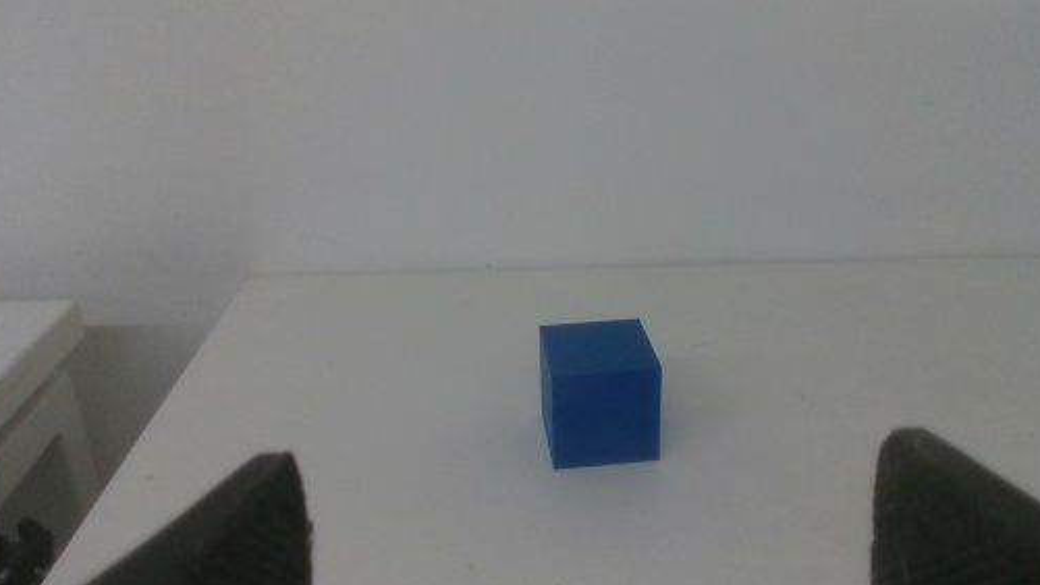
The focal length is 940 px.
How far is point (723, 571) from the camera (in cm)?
38.9
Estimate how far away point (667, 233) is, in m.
0.657
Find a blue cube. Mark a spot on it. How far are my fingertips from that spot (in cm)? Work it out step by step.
Where the fingertips would meet: pixel (599, 514), depth ≈ 11.9 cm
Blue cube: pixel (598, 355), depth ≈ 45.1 cm
Forward = object depth - fingertip depth = 45.1 - 11.9 = 33.2 cm
Right of the fingertips ≈ 1.1 cm
Down from the fingertips ≈ 1.0 cm
Total distance = √(forward² + right² + down²) = √(33.2² + 1.1² + 1.0²) = 33.2 cm
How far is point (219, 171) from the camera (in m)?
0.634
